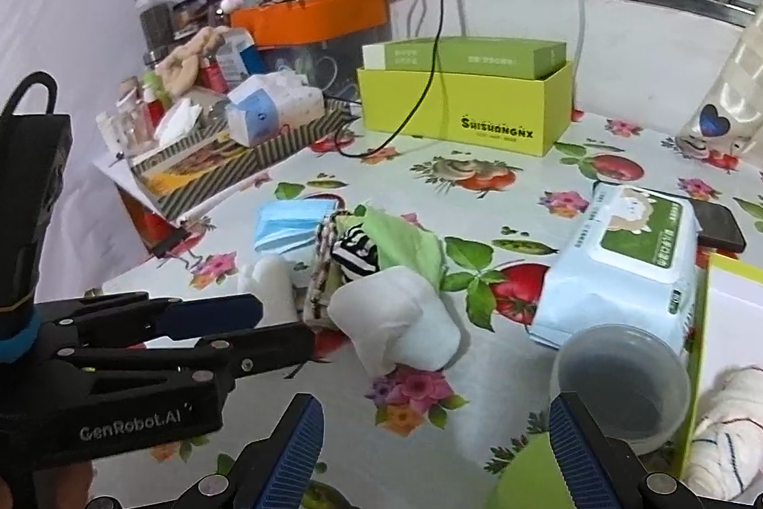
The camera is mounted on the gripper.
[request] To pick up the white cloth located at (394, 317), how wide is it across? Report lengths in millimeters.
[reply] 60 millimeters
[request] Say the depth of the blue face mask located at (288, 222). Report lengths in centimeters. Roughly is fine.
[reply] 37 centimeters
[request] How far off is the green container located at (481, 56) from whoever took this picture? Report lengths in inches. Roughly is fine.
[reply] 17 inches
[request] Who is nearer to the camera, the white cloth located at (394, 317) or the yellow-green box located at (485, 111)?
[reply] the white cloth
